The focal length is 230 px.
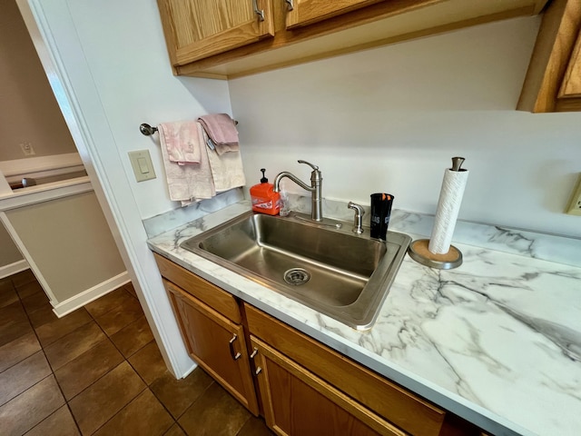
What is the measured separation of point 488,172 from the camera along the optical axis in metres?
0.77

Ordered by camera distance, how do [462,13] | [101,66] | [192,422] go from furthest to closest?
[192,422] > [101,66] > [462,13]

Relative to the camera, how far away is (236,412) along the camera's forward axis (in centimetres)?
118

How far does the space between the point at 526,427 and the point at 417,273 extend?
398mm

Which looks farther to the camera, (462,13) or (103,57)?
(103,57)

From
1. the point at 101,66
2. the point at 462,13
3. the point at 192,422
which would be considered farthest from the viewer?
the point at 192,422

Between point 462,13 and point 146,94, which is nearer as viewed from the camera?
point 462,13

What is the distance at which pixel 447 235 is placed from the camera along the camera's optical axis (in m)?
0.75

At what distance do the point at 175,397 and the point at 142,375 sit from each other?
11.4 inches

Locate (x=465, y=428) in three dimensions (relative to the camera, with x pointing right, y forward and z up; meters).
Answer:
(0.34, 0.44, -0.40)

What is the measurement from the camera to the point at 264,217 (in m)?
1.23

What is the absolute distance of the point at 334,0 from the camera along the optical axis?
0.56m

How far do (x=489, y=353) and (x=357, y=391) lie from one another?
0.99 ft

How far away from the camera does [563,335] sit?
0.51 metres

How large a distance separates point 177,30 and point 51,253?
1948 mm

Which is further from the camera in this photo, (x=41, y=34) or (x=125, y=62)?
(x=125, y=62)

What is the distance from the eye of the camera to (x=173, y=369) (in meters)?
1.32

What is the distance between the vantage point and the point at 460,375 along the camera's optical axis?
0.44 metres

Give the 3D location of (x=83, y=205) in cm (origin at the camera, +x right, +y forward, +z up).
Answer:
(-169, 189, 10)

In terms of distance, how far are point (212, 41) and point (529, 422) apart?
1.24 m

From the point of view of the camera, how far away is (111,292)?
6.96 ft

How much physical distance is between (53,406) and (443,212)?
6.96 feet

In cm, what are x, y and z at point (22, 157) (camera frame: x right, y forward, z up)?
(-285, 246, 64)
